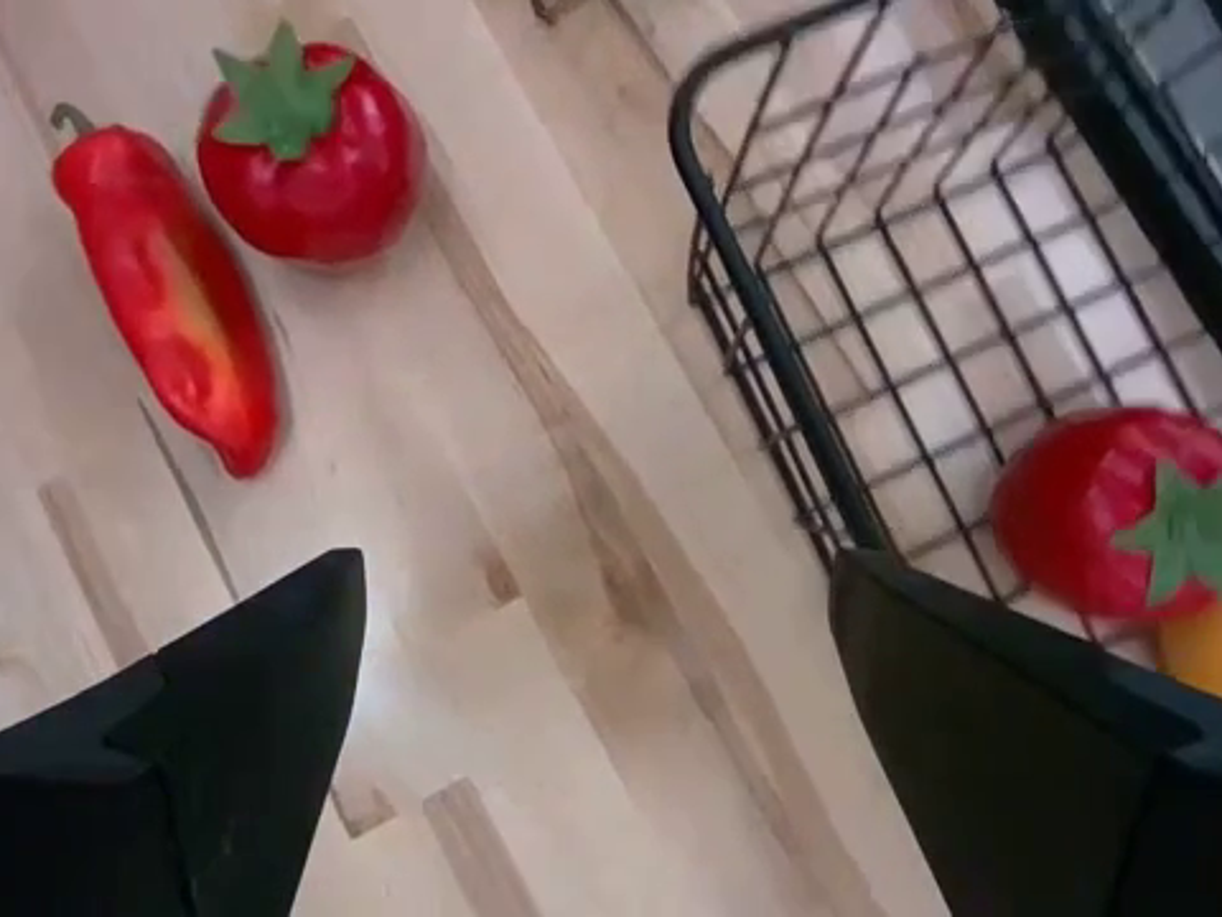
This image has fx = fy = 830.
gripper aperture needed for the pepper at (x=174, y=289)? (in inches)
1.7 in
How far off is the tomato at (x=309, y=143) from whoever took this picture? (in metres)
0.238 m
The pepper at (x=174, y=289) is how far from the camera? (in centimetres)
26.2 cm
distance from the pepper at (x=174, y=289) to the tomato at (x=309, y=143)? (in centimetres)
6.6 cm
